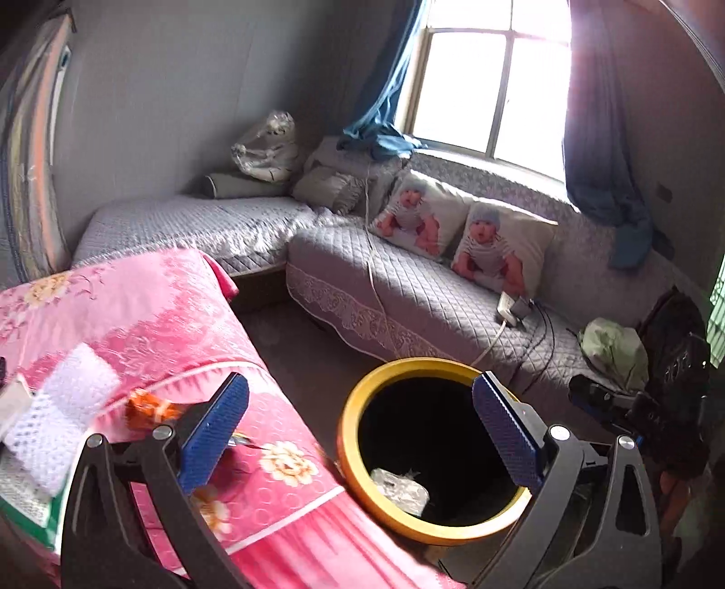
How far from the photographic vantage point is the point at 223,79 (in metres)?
1.276

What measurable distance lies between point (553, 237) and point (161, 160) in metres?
2.210

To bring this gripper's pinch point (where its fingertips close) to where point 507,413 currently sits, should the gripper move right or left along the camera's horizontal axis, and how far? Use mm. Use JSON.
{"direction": "right", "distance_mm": 49}

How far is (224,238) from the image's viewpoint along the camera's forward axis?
97.2 cm

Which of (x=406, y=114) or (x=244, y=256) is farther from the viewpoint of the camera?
(x=406, y=114)

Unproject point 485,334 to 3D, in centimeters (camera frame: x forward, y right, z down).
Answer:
(69.4, 33.2, 10.7)

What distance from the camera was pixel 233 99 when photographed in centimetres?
141.5

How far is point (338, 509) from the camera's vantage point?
180mm

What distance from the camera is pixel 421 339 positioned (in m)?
0.787

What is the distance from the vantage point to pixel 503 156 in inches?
59.63

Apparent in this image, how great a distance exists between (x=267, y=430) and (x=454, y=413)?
0.293m

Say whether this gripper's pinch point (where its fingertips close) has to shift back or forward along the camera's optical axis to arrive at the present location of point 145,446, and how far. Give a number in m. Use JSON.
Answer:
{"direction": "back", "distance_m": 0.077}

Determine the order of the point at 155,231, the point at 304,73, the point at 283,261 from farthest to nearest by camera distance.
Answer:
the point at 304,73 > the point at 283,261 > the point at 155,231

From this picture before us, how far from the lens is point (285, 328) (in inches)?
48.96

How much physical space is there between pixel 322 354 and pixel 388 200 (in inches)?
35.78

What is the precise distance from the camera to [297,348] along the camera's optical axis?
115.1cm

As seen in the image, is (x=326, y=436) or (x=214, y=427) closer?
(x=214, y=427)

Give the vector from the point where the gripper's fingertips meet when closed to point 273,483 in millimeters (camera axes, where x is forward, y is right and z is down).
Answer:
(50, -72, 119)

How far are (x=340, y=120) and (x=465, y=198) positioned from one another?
1591mm

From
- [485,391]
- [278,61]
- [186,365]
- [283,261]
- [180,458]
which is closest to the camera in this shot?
[180,458]

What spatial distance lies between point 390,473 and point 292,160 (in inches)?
76.79

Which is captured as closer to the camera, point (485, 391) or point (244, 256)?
point (485, 391)

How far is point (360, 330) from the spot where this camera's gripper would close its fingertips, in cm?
81.3

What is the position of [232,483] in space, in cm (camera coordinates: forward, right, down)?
(16.7, -10.3, 15.0)

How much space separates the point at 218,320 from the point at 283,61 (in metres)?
2.139

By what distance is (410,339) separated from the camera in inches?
32.00

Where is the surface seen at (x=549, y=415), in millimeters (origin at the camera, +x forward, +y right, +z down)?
(570, 500, 323)
